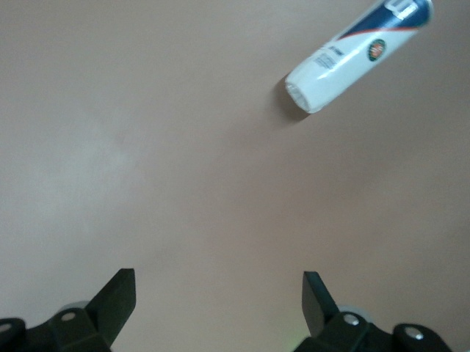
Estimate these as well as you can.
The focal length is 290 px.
The off-center distance of the can near (387, 26) from the gripper centerline is 22cm to the right.
Along the gripper's pointing direction, the can near (387, 26) lies ahead of the fingertips by 25cm.
